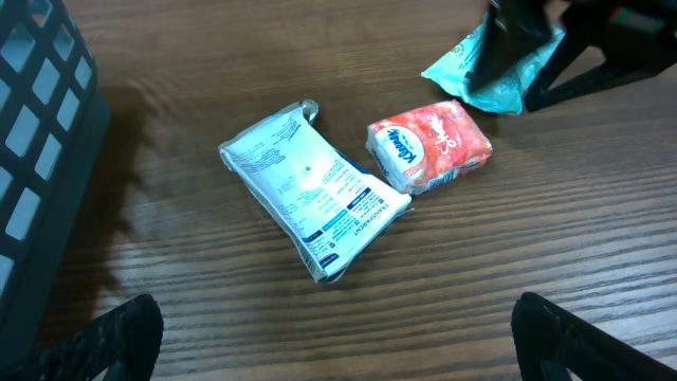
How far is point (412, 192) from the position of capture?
23.0cm

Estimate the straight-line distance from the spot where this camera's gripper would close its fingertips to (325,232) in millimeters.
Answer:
109

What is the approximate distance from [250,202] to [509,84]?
215 mm

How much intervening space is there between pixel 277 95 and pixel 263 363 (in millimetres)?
207

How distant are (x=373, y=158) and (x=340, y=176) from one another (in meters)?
0.05

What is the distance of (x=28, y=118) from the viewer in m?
0.18

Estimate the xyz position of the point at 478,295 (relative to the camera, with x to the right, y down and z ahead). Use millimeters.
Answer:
(86, 64, 211)

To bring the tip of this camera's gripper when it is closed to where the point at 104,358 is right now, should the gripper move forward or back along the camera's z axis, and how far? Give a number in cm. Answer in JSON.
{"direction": "back", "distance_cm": 2.3}

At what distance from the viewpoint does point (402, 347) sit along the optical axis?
0.20 metres

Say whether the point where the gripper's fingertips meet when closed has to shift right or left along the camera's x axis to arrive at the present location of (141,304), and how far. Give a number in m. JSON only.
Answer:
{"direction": "left", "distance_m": 0.049}

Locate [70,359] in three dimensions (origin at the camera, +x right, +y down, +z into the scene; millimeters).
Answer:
(-51, 32, 64)

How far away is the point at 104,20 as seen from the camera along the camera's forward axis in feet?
1.14

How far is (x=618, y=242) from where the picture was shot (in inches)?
9.02

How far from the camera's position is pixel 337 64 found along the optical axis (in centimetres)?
31.5

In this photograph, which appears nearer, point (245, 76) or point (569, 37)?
point (569, 37)

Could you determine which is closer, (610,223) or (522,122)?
(610,223)

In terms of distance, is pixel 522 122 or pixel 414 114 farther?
pixel 522 122

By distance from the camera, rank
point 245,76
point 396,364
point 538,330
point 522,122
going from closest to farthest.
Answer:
point 538,330 → point 396,364 → point 522,122 → point 245,76

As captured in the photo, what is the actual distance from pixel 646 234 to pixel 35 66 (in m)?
0.39

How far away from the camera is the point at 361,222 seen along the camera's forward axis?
207mm

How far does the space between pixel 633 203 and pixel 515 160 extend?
0.278 ft

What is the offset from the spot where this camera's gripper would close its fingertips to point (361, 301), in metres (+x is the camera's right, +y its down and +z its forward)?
(0.014, 0.033, 0.114)

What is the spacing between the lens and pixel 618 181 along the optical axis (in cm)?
25.4

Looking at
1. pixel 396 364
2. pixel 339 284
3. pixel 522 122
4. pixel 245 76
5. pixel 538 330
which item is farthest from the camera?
pixel 245 76

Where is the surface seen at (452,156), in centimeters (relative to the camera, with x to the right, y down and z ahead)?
(7.5, -2.4, 23.0)

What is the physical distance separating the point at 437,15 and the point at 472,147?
19.4 cm

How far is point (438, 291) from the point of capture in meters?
0.21
